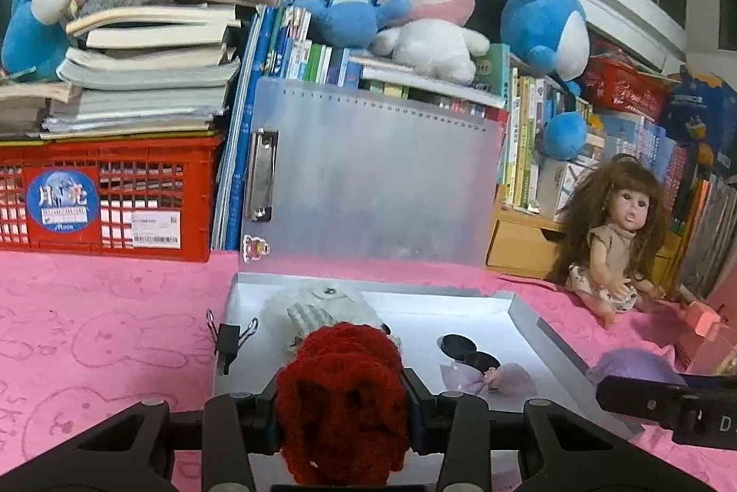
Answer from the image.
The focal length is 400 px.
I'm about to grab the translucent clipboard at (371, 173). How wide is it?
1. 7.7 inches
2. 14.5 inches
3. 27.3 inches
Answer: 1.
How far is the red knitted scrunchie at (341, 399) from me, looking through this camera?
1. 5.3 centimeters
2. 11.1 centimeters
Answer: 2.
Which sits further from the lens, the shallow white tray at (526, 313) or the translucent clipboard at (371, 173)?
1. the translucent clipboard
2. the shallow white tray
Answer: 1.
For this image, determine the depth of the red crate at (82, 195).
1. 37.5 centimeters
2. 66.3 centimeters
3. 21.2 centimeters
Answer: 1.
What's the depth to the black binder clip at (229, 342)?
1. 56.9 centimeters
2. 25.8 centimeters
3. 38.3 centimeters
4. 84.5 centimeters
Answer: 2.
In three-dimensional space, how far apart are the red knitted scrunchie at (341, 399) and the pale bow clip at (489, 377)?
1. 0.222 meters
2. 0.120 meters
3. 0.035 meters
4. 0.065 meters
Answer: 1.
